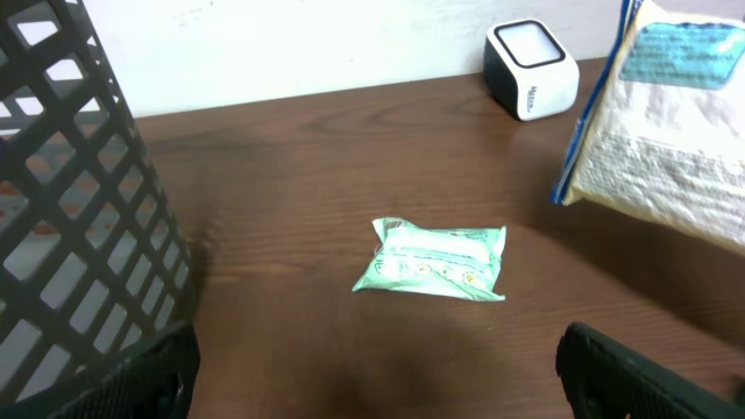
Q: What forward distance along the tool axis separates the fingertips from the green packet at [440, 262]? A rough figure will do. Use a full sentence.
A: In the gripper's forward direction, the gap from the tips to the green packet at [440, 262] measures 19 cm.
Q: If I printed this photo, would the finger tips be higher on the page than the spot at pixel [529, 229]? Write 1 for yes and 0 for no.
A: 0.
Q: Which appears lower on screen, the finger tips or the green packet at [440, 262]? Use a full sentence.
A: In the frame, the finger tips appear lower than the green packet at [440, 262].
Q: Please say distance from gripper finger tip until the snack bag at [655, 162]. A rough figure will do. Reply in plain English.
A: Straight-line range from the fingertips to the snack bag at [655, 162]: 21 cm.
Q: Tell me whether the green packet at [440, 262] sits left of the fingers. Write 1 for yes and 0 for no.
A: 0
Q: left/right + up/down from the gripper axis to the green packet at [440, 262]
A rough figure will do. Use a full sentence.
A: Aligning the claw with the green packet at [440, 262] in the tool frame takes 5 cm to the right and 11 cm down.
